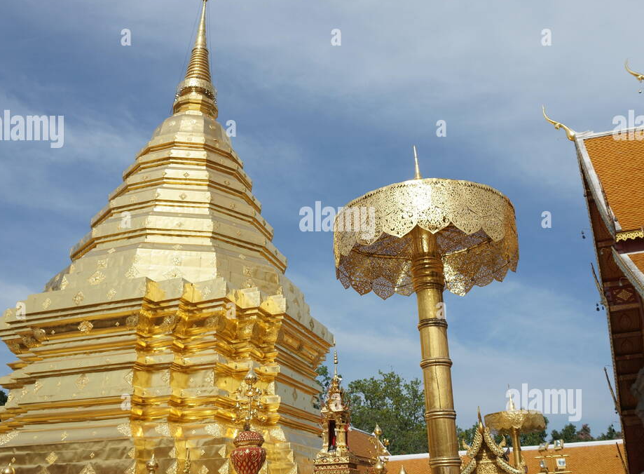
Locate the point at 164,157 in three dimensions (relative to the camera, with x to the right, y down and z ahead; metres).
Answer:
(-3.52, -1.77, 13.53)

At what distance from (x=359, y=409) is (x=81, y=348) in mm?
33244

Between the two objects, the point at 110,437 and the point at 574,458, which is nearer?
the point at 110,437

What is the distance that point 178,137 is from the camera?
13.9 m

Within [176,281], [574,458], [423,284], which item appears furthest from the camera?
[574,458]

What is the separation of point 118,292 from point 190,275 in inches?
50.2

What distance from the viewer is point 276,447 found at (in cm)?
945

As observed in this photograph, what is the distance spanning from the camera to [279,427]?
32.7 ft

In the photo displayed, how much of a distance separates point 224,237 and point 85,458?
4813mm

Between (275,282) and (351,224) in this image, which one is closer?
(351,224)

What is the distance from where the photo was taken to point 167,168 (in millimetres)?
13315

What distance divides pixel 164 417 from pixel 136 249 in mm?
3285

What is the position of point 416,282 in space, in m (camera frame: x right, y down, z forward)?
(1.02, 0.49, 6.44)

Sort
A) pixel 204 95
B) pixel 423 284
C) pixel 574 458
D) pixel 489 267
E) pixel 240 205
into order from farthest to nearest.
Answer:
1. pixel 574 458
2. pixel 204 95
3. pixel 240 205
4. pixel 489 267
5. pixel 423 284

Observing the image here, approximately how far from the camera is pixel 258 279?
38.2 feet

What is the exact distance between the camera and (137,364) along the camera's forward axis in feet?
32.1

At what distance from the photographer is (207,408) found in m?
9.53

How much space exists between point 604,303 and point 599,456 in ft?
42.4

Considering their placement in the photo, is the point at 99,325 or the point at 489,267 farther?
the point at 99,325

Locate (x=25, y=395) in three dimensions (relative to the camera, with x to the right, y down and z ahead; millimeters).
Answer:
(-5059, 2713, 10279)

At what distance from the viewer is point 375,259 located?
27.0ft

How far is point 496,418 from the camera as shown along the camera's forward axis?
57.2 feet

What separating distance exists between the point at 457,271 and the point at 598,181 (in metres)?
3.42
